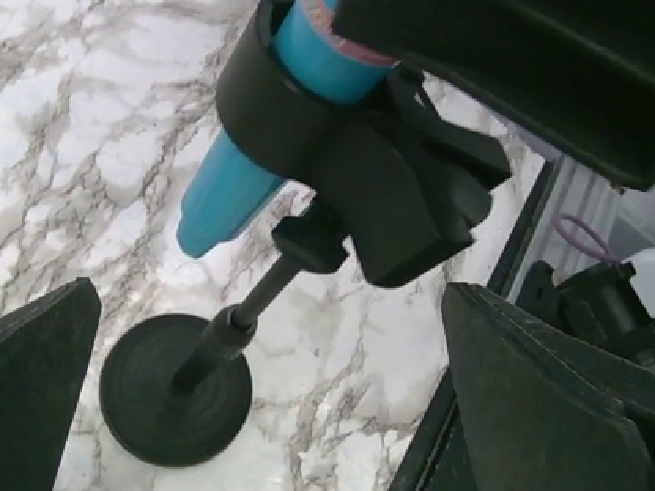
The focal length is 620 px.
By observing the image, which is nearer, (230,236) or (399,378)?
(230,236)

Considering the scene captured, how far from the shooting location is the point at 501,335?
0.366 ft

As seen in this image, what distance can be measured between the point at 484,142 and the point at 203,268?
0.335m

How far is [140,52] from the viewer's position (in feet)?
1.864

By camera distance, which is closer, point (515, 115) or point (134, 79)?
point (515, 115)

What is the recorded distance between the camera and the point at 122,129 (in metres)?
0.522

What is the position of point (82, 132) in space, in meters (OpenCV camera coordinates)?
(-0.206, -0.095, 0.505)

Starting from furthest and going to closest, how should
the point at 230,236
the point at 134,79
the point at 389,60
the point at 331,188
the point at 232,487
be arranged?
1. the point at 134,79
2. the point at 232,487
3. the point at 230,236
4. the point at 331,188
5. the point at 389,60

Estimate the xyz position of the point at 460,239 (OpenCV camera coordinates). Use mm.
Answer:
(39, -2, 183)

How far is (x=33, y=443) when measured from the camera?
112mm

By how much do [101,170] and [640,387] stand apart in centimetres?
47.7

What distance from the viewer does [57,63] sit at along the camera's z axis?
0.523 metres

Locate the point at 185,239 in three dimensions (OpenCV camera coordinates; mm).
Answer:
(-65, -3, 279)

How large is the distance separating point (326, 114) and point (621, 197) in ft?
2.398

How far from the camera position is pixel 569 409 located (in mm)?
86

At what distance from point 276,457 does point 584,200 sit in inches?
20.28

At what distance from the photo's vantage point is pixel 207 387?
44.0 cm

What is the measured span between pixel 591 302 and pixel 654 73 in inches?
16.65

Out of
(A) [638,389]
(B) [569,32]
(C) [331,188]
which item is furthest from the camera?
(C) [331,188]

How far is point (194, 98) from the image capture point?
1.881 feet

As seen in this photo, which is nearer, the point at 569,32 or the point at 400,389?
the point at 569,32

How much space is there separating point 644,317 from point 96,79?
1.626 ft

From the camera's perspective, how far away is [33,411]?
0.112 metres
